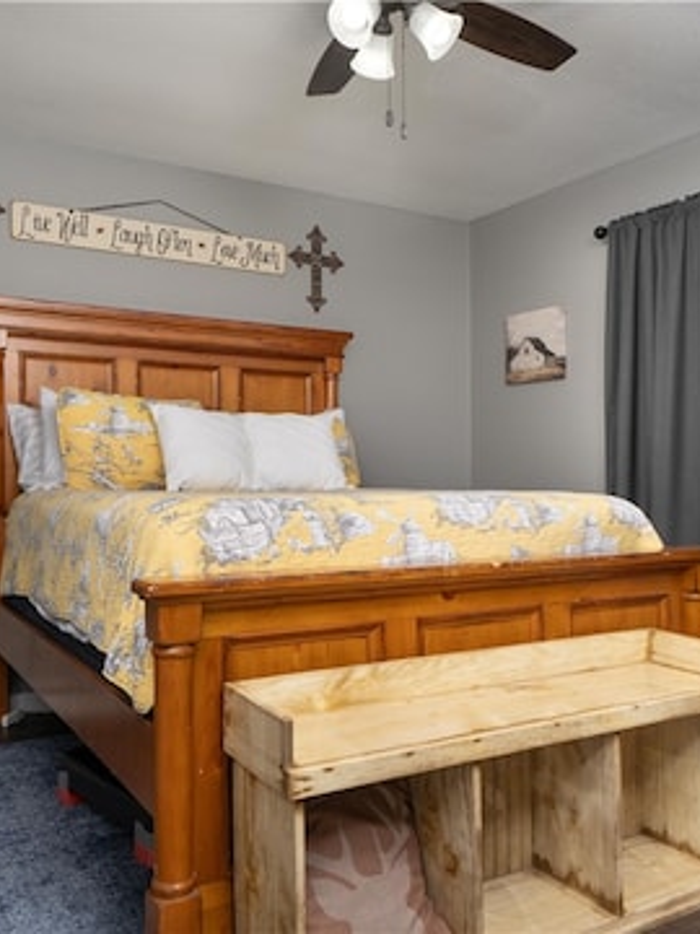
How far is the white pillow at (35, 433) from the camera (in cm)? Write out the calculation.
Edge pixels: (41, 388), (47, 489)
True span ≈ 38.8 cm
Span in pixels = √((47 - 41)² + (489 - 388)²) = 101 px
Focal length ≈ 860 px
Depth = focal length · true span / span in pixels = 860 · 38.8 / 101 = 330.4 cm
